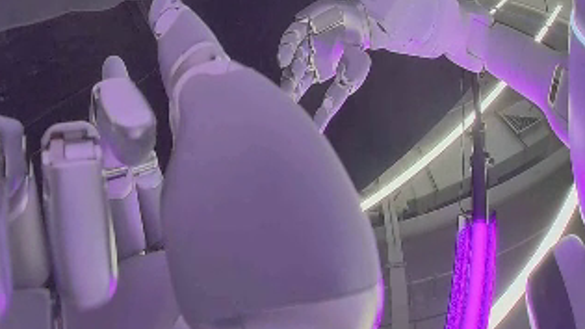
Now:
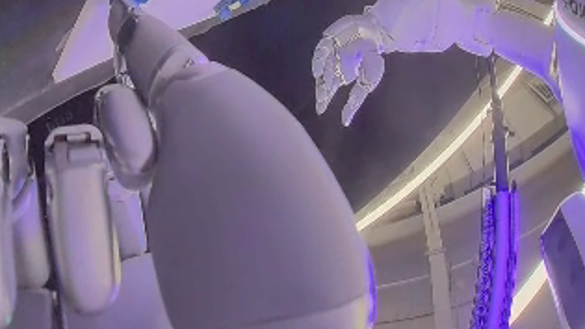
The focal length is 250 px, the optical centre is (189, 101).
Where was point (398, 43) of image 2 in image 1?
[389, 38]
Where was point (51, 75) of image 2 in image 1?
out of view
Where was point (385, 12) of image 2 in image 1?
out of view
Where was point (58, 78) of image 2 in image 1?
out of view
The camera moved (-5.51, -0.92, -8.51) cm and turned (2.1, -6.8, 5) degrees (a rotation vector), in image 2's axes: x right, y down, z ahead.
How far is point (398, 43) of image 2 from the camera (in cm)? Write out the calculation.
Match in image 1: (389, 38)
Lens distortion: too large to triangulate
Depth by eye ≈ 30.2 cm
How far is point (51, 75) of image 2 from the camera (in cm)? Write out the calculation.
Match in image 1: out of view, so can't triangulate
Depth by eye ≈ 16.7 cm
